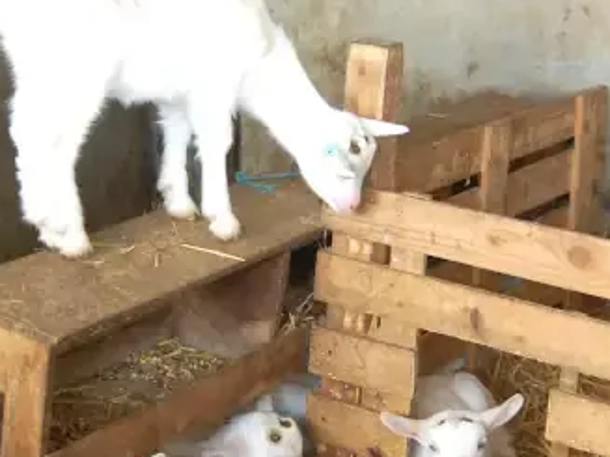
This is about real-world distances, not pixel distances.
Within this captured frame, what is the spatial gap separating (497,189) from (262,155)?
5.68ft

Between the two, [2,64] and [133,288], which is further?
[2,64]

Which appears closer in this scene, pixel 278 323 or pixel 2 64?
pixel 278 323

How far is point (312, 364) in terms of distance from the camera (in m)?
4.05

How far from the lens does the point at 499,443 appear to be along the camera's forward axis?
4.37 metres

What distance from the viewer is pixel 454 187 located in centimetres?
496

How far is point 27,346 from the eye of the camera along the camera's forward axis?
3.22 metres

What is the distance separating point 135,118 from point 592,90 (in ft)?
6.78

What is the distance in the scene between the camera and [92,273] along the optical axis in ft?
12.1

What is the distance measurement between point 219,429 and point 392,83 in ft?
3.85

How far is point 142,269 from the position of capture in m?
3.73

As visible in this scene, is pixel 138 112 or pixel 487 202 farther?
pixel 138 112

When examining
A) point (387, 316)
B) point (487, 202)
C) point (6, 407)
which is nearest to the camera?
point (6, 407)

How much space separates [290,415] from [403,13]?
80.4 inches

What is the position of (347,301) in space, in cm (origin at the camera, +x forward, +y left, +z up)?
(394, -12, -21)

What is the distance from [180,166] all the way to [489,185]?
1073 millimetres

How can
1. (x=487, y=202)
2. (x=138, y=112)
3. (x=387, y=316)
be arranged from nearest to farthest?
(x=387, y=316) < (x=487, y=202) < (x=138, y=112)

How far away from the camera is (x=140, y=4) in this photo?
384cm

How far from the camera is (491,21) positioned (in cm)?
555

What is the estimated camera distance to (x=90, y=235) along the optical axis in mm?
3984

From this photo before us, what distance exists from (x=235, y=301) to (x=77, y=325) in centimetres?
121

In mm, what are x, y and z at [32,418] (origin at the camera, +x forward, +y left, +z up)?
(3247, 664, -464)

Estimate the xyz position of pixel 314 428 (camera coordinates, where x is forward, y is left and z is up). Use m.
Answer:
(4.13, -0.03, -0.61)
